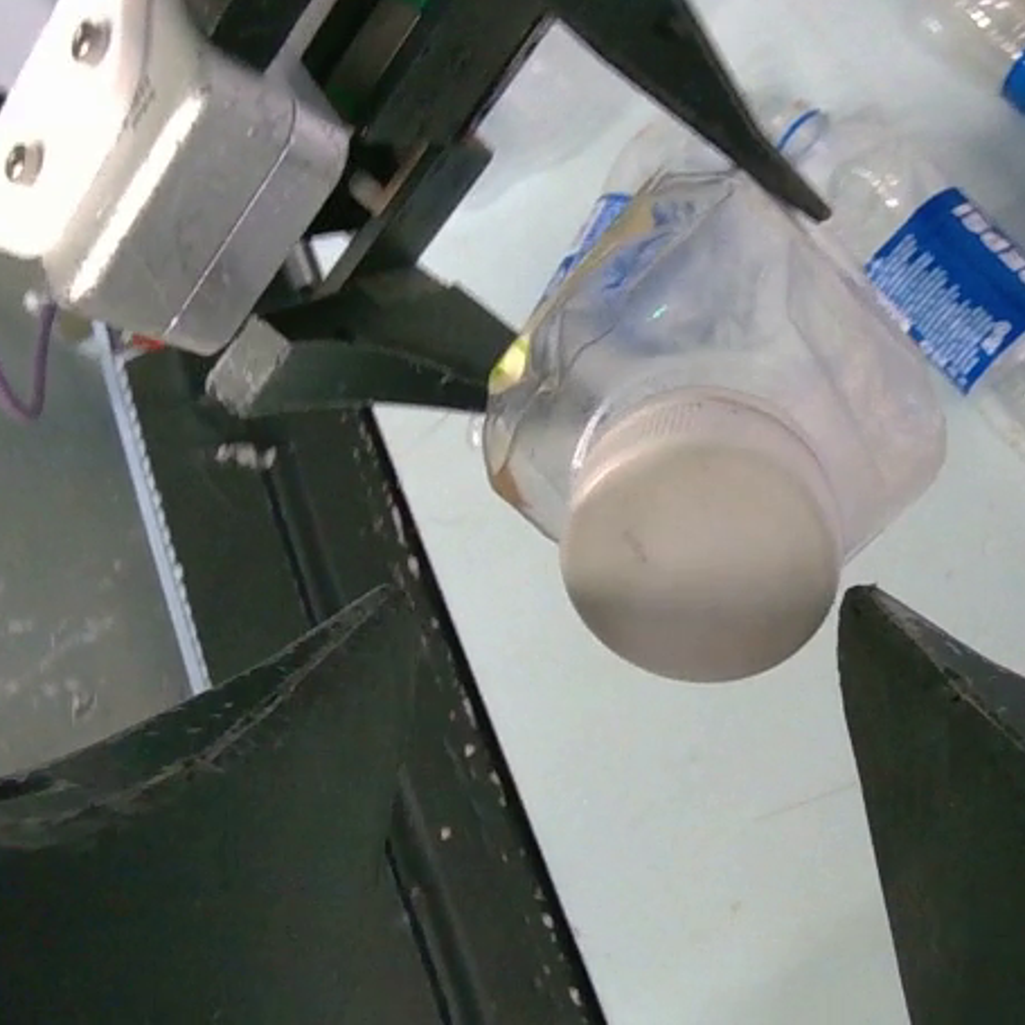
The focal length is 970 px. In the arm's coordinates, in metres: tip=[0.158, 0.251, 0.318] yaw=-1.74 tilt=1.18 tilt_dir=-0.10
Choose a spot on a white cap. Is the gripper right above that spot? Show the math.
White cap: pixel (701, 541)
Where the gripper would land: (623, 602)
Gap right in the picture ~ 0.014 m
Gap up in the picture ~ 0.004 m
Picture right, in the arm's axes = (cos(yaw), sin(yaw)) = (cos(-1.74), sin(-1.74)) = (-0.168, -0.986)
Picture up, in the arm's axes = (-sin(yaw), cos(yaw)) = (0.986, -0.168)
Move = gap right * picture right + gap up * picture up = 0.014 * (-0.168, -0.986) + 0.004 * (0.986, -0.168) = (0.002, -0.014) m
Target = tip + move = (0.158, 0.251) + (0.002, -0.014) = (0.160, 0.237) m
Distance to move = sqrt(0.002**2 + (-0.014)**2) = 0.014 m
Lined up (within 0.02 m)? 0.014 < 0.02, so yes
